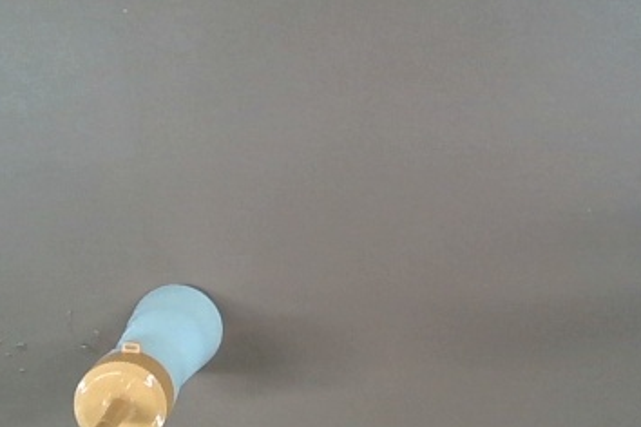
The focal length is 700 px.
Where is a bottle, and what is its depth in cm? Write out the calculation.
Pixel: (122, 400)
Endpoints: (116, 345), (178, 389)
Apparent size = sqrt((178 - 116)^2 + (389 - 345)^2) = 76 px
Actual size: about 4.5 cm
Depth = focal length * actual size / apparent size = 700 * 4.5 / 76 = 41.4 cm
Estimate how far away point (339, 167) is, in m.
0.538
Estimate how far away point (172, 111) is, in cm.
53.0
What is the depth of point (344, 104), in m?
0.532
